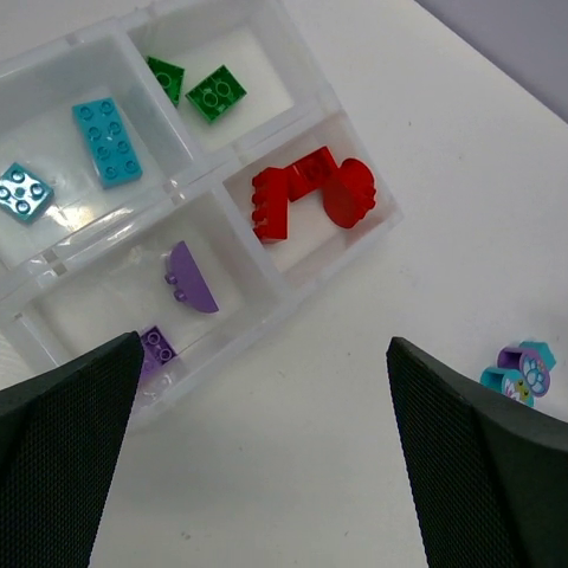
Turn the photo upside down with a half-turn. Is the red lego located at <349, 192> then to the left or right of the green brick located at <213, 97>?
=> left
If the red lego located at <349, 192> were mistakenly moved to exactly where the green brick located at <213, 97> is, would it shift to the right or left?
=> left
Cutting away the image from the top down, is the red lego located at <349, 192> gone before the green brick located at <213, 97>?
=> no
